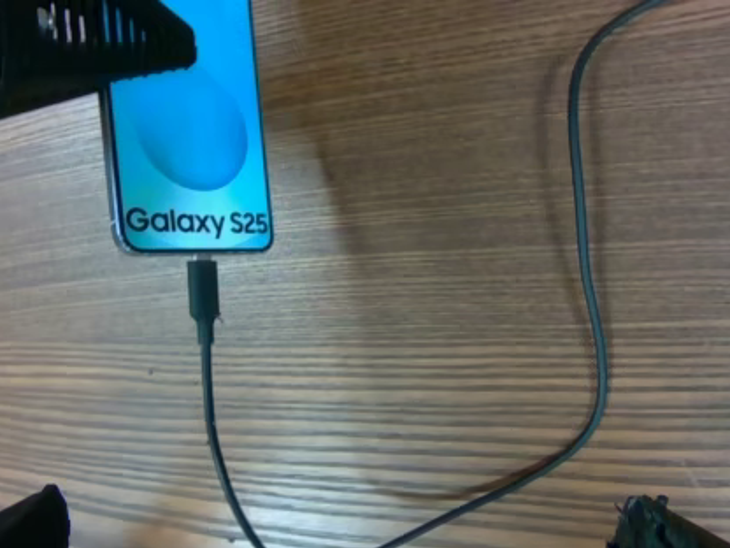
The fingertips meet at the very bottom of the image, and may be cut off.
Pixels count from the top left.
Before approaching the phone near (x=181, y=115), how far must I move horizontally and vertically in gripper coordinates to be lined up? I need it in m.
0.064m to the left; 0.050m up
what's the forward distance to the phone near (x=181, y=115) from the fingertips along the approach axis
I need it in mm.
165mm
